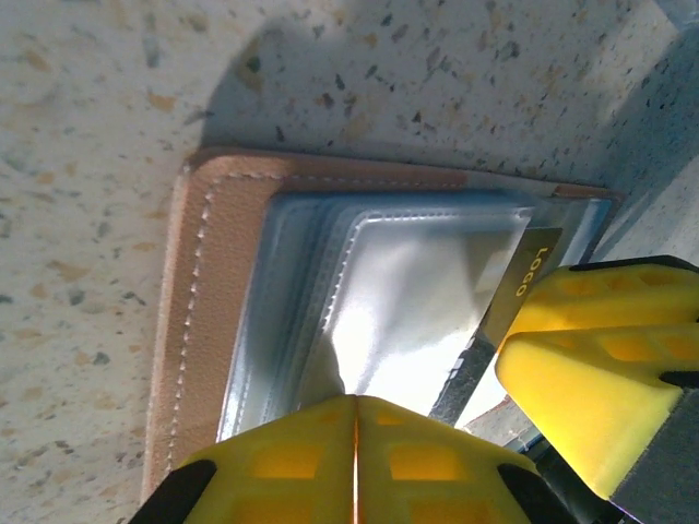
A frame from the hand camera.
In this photo, of the spot at pixel (70, 449) and the spot at pixel (516, 186), the more distant one is the spot at pixel (516, 186).
In this photo, of the spot at pixel (650, 428) and the spot at pixel (212, 18), the more distant one is the spot at pixel (650, 428).
In this photo, of the spot at pixel (553, 334) and the spot at pixel (238, 236), the more distant one is the spot at pixel (553, 334).
From the lens, the spot at pixel (667, 96) is about 13.9 centimetres away.
